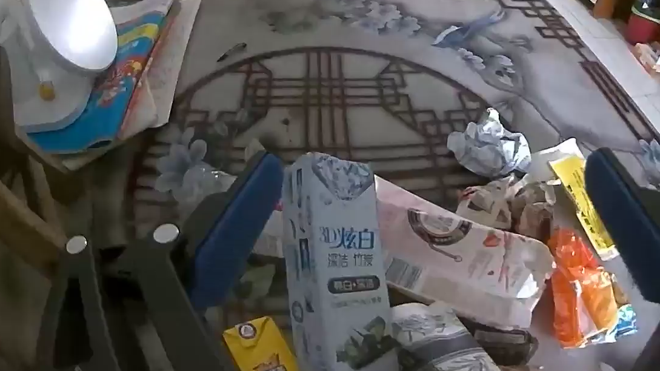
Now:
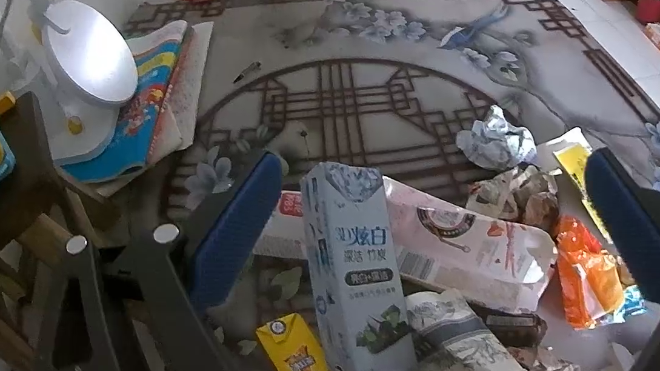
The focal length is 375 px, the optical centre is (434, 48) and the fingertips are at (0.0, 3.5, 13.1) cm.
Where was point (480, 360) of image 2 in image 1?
out of view
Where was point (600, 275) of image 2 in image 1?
[595, 293]
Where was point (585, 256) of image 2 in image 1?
[584, 271]
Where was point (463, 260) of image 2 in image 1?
[454, 271]
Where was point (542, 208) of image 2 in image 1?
[536, 219]
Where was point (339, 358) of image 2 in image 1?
out of view
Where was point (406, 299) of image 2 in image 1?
[392, 310]
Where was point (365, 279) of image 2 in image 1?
[349, 287]
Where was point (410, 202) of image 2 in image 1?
[399, 204]
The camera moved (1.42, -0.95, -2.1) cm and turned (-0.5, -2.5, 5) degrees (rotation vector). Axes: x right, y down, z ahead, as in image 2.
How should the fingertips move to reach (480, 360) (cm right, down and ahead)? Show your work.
Match in image 1: out of view, so can't triangulate
Depth by eye ≈ 15.6 cm
Right of the camera ≈ 2.6 cm
Down from the camera ≈ 17.7 cm
From the fingertips = (right, down, depth) - fingertips = (2.6, 17.7, 15.6) - (0.0, 3.5, 13.1) = (2.6, 14.2, 2.5) cm
Would the fingertips close on that exact spot? no
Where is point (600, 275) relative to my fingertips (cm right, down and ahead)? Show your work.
Match in image 1: (595, 293)
Lens distortion: too large to triangulate
Depth by eye ≈ 22.6 cm
Right of the camera ≈ 12.6 cm
Down from the camera ≈ 17.3 cm
From the fingertips = (right, down, depth) - fingertips = (12.6, 17.3, 22.6) - (0.0, 3.5, 13.1) = (12.6, 13.8, 9.5) cm
Would the fingertips close on that exact spot? no
